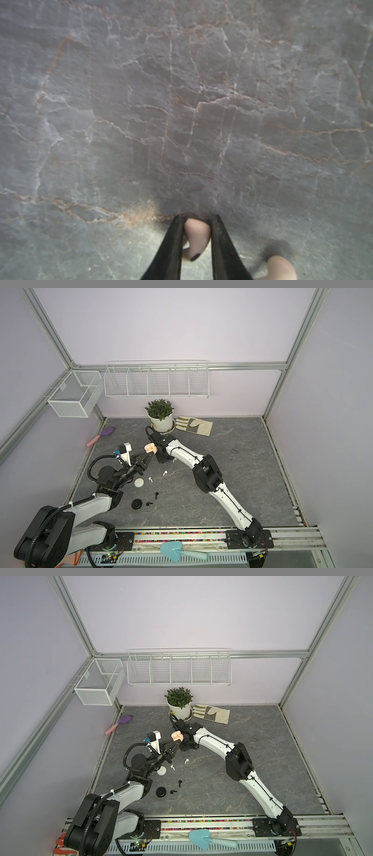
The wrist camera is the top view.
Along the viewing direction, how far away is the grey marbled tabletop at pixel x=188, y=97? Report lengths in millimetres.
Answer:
The depth is 87 millimetres.
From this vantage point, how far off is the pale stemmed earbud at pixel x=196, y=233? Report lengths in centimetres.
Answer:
About 9.4 centimetres from the camera.
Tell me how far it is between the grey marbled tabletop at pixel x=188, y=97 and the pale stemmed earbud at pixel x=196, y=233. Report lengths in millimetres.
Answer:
The distance is about 74 millimetres.
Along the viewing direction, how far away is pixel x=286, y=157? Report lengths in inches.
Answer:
Somewhere near 3.4 inches.
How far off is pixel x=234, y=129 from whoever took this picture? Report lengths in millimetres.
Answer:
87 millimetres or so.
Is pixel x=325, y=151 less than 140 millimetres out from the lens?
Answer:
Yes
